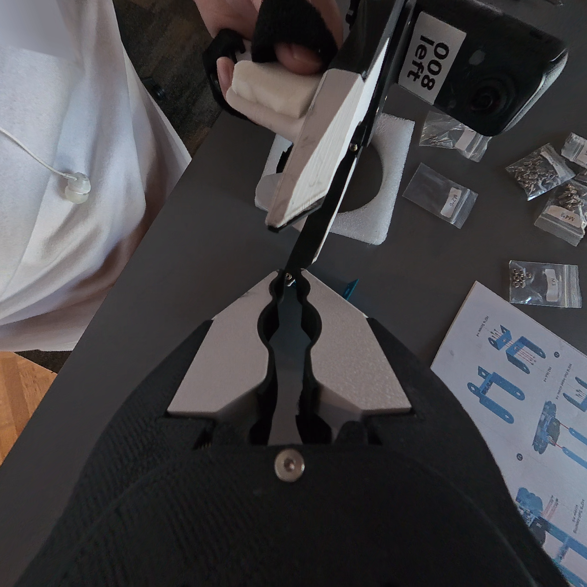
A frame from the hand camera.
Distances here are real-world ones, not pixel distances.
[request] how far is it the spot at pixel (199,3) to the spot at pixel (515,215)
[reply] 29.6 cm
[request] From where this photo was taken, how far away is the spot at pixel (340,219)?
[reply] 20.9 cm
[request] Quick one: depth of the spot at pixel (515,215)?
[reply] 23.3 cm
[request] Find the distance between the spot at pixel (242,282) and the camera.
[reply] 20.9 cm
